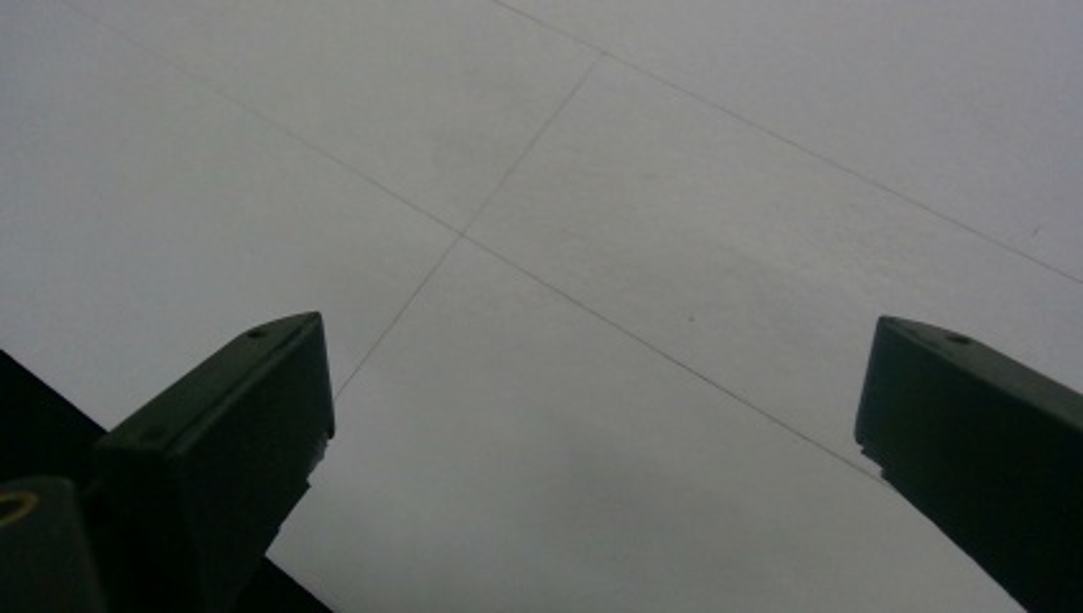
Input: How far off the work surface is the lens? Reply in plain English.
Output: The lens's height over the work surface is 165mm.
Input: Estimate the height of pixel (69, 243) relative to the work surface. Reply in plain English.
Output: Pixel (69, 243) is 0mm above the work surface.
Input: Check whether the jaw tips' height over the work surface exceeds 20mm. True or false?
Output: True.
